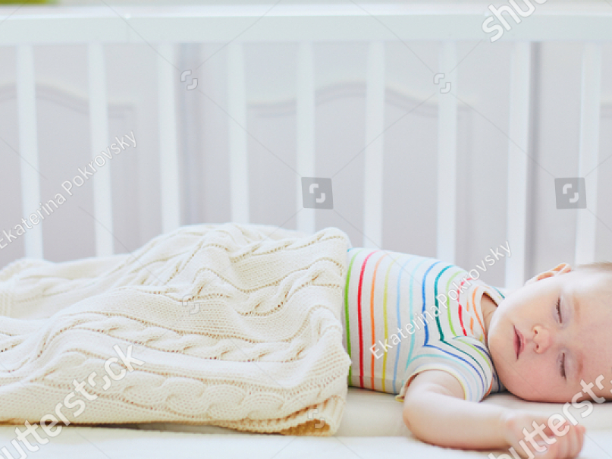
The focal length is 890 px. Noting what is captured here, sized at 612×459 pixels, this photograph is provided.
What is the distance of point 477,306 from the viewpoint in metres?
1.04

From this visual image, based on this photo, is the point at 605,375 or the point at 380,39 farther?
the point at 380,39

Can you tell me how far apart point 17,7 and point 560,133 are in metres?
0.99

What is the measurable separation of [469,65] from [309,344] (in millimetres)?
783

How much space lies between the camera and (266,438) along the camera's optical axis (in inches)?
33.2

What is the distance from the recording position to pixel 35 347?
91 cm

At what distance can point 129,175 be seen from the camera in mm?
1585

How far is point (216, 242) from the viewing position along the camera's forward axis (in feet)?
3.34

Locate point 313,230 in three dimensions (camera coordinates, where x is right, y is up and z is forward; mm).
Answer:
(11, -1, 1238)

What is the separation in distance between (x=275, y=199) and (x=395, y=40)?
51cm

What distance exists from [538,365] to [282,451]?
1.03 feet

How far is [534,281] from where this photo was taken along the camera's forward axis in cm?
105

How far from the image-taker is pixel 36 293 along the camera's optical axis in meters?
1.07

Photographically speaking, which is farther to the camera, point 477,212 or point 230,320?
point 477,212

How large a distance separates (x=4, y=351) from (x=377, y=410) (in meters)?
0.40

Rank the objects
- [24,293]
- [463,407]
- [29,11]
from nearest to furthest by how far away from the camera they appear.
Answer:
[463,407], [24,293], [29,11]

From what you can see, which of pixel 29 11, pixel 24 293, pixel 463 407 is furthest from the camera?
pixel 29 11

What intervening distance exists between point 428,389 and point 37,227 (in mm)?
602

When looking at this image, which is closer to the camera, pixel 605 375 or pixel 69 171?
pixel 605 375

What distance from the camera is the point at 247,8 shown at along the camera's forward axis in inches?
61.7

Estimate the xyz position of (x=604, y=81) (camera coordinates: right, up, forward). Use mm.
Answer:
(515, 255, 1530)

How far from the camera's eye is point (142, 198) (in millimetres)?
1590

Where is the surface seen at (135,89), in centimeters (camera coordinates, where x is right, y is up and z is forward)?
(-30, 25, 156)
